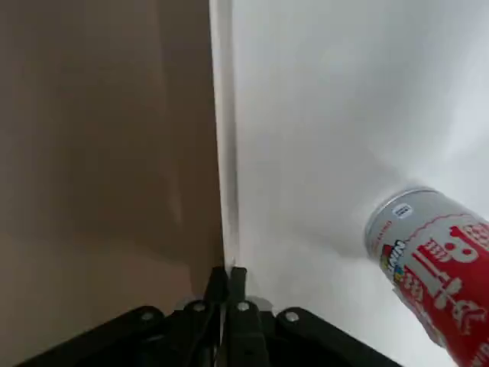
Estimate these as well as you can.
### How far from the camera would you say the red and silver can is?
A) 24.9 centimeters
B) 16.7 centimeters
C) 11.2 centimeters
C) 11.2 centimeters

